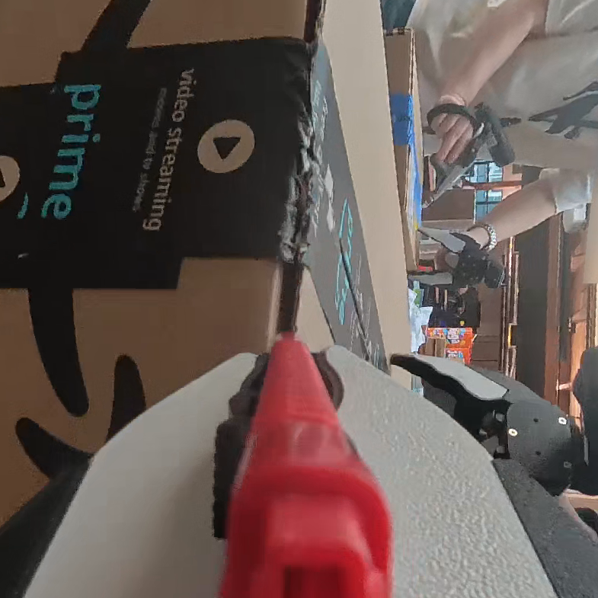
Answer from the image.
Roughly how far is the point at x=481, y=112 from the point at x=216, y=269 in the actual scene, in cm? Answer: 129.5 centimetres.
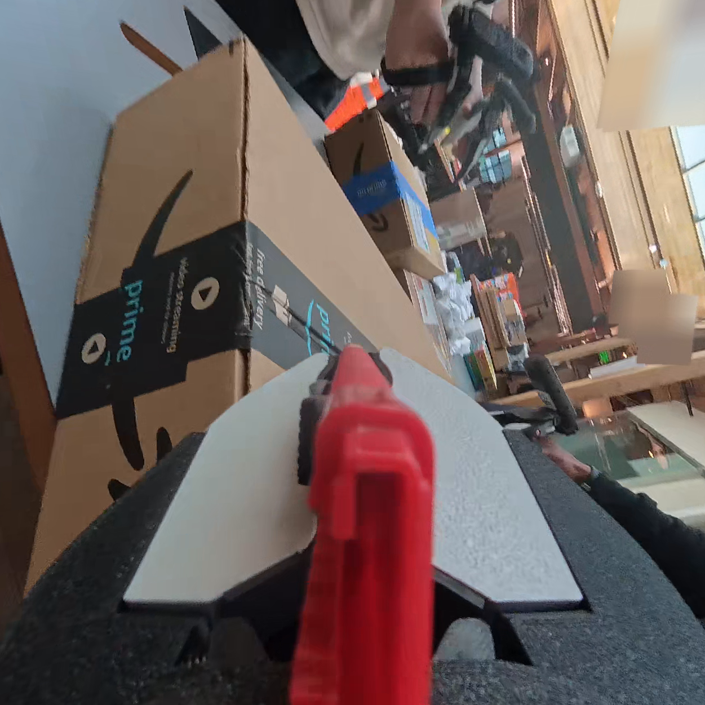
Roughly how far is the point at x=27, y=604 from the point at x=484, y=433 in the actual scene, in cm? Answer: 8.2 centimetres.
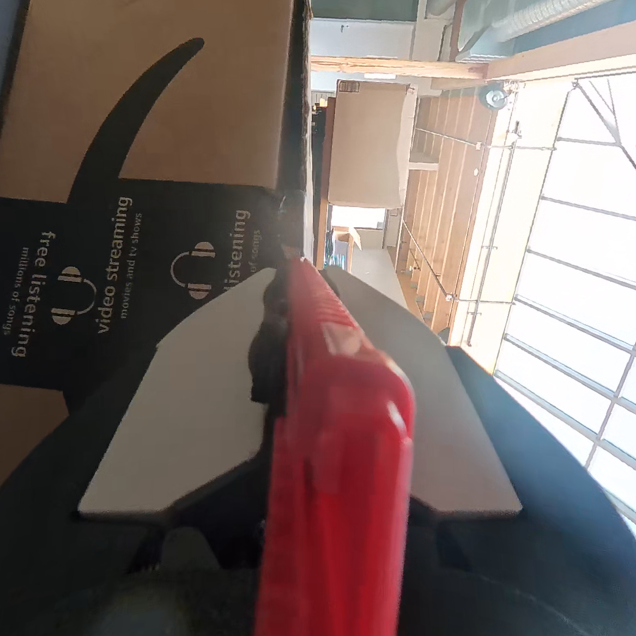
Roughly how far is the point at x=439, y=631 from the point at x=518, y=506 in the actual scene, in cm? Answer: 2.4 centimetres.
